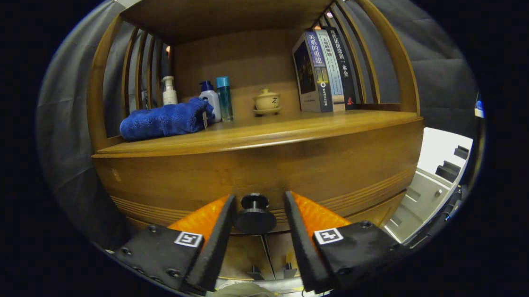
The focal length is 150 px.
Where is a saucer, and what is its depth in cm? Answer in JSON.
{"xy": [267, 111], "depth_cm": 42.3}
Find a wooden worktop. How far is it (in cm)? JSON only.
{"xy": [283, 135], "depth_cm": 15.0}
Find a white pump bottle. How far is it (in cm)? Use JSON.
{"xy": [169, 91], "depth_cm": 39.9}
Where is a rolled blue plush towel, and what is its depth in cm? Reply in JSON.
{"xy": [165, 120], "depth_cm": 22.1}
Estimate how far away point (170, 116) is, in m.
0.222
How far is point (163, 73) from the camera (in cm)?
40.2
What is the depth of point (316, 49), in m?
0.299
